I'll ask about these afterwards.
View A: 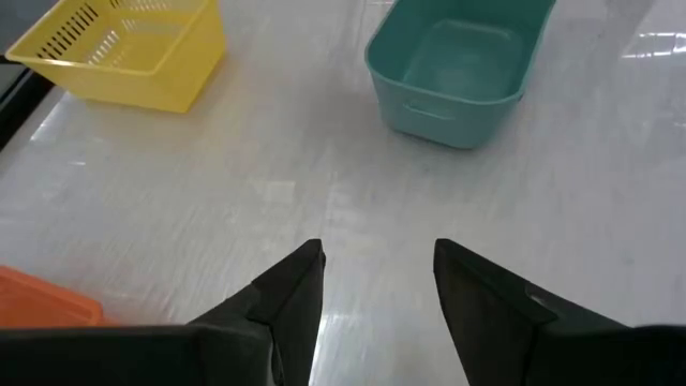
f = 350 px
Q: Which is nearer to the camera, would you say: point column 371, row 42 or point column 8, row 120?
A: point column 371, row 42
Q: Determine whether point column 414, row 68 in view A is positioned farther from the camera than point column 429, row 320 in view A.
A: yes
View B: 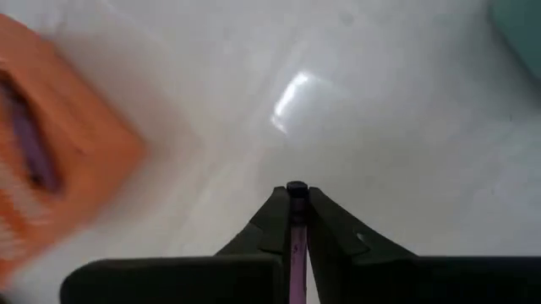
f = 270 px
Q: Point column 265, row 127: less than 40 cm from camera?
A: yes
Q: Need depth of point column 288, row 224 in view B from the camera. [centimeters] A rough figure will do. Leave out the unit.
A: 8
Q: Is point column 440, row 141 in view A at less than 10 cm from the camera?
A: no
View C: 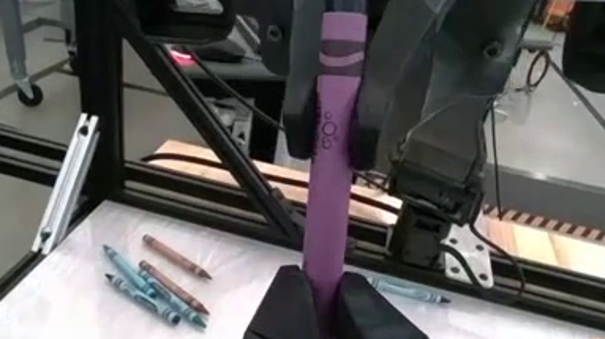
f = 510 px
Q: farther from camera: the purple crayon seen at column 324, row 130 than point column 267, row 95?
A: no
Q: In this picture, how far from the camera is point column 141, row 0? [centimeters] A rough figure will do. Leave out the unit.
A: 19
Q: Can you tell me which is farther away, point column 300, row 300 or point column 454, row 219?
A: point column 454, row 219
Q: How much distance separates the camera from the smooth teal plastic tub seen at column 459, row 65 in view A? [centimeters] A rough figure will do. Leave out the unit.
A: 29
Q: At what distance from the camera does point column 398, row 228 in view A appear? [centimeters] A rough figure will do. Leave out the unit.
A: 23
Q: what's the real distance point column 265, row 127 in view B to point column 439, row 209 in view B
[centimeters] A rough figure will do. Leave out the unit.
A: 11
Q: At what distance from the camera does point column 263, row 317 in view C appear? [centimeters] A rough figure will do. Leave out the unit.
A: 8
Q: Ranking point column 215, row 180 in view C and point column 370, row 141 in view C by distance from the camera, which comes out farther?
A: point column 215, row 180 in view C
